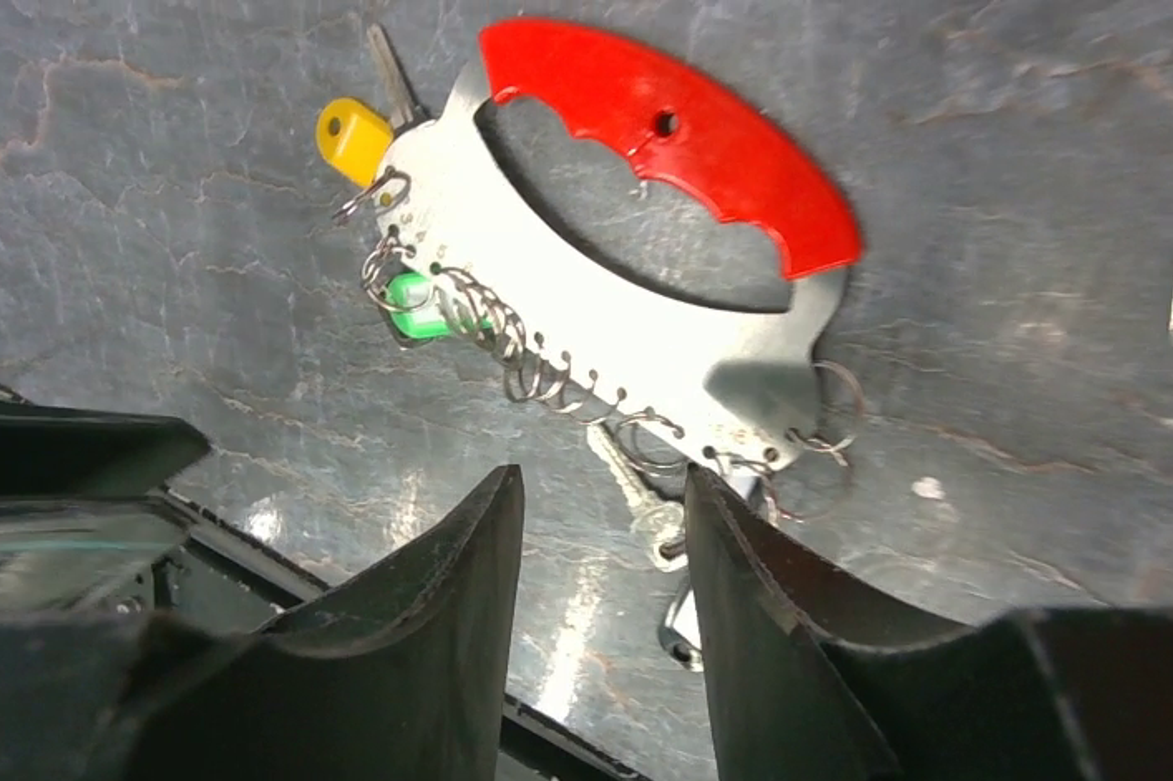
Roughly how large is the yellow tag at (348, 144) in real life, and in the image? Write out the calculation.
Actual size ≈ 2.3 cm
Endpoints: (332, 166), (372, 112)
Size in the image = √((372 − 332)² + (166 − 112)²) = 67 px
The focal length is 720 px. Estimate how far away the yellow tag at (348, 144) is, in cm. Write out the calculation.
Depth = focal length × actual size ÷ size in the image = 720 × 2.3 ÷ 67 = 24.7 cm
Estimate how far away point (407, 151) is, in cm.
21.5
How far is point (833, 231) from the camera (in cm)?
17.4
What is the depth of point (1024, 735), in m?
0.04
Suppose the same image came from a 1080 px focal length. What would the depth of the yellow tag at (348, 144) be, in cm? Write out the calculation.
Depth = focal length × actual size ÷ size in the image = 1080 × 2.3 ÷ 67 = 37.1 cm
